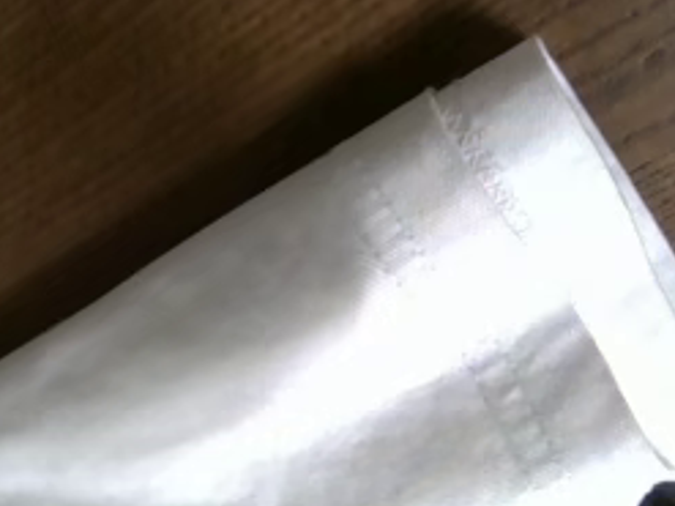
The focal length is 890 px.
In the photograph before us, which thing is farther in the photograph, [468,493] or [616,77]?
[468,493]

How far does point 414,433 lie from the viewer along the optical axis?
169mm

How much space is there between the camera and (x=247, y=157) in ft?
0.529

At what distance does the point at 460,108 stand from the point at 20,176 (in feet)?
0.278

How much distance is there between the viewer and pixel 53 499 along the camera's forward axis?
177 millimetres

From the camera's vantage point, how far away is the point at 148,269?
0.548 ft

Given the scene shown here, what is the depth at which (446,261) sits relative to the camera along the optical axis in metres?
0.152

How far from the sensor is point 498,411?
0.166 m

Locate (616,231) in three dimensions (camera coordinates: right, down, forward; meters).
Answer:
(0.044, -0.004, 0.151)

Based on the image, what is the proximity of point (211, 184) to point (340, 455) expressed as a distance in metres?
0.056

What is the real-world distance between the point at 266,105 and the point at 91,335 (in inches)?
2.17

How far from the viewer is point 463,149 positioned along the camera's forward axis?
0.145m

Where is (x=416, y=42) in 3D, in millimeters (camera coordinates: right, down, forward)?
(13, -36, 151)

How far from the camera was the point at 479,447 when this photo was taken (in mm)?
169

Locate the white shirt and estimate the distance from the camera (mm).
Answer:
(359,425), 169 mm

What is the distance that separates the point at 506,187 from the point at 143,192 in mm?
66
